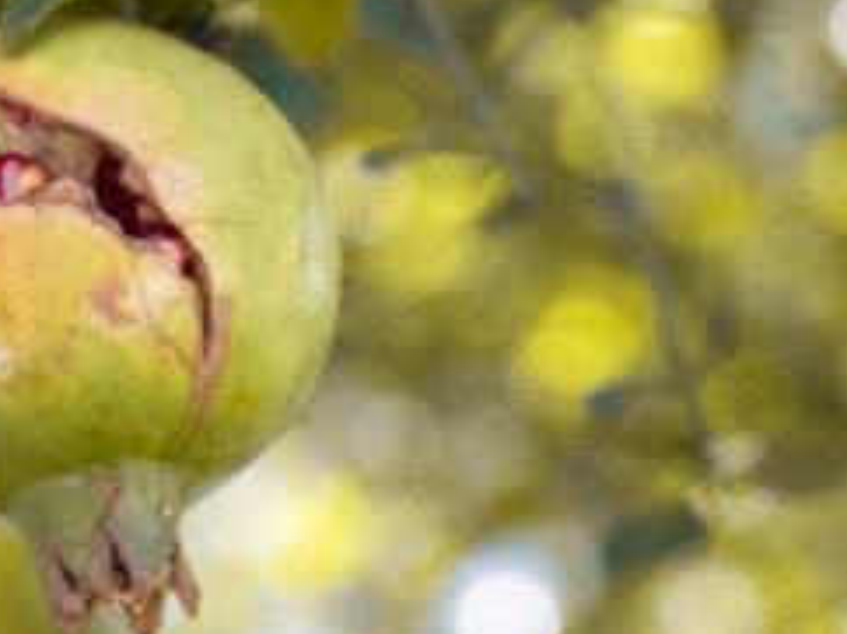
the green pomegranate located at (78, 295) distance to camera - 47.8 cm
